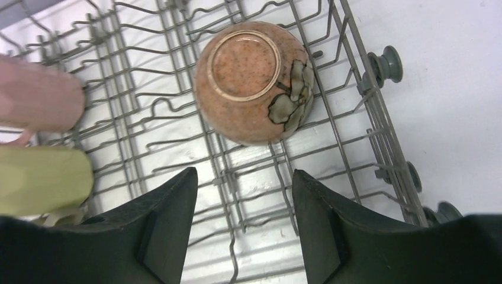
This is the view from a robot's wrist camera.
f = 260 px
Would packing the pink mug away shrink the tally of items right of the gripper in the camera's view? no
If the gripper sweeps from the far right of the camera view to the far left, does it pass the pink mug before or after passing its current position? after
